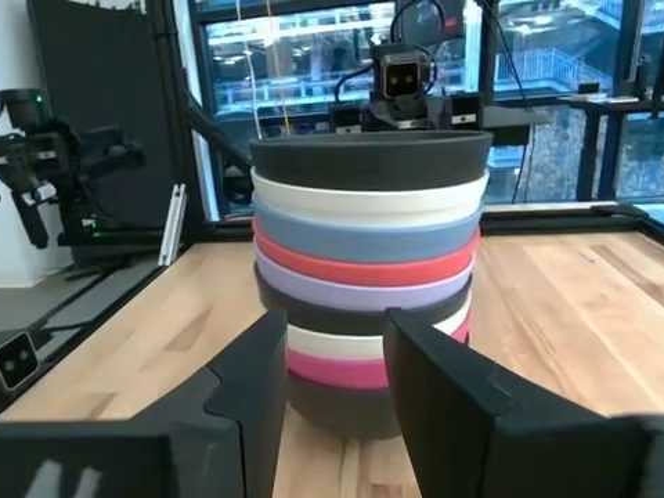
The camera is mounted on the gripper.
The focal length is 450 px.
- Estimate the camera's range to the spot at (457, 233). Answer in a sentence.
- The spot at (457, 233) is at a depth of 258 mm.
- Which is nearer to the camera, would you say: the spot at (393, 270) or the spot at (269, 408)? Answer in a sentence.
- Weighing the spot at (393, 270) against the spot at (269, 408) for camera distance, the nearer is the spot at (269, 408).
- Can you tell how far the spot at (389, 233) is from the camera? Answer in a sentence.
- Along the camera's viewing axis, the spot at (389, 233) is 238 mm out.
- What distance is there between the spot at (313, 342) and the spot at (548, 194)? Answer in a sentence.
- A string stretched from the spot at (313, 342) to the spot at (548, 194) would measure 3707 mm.
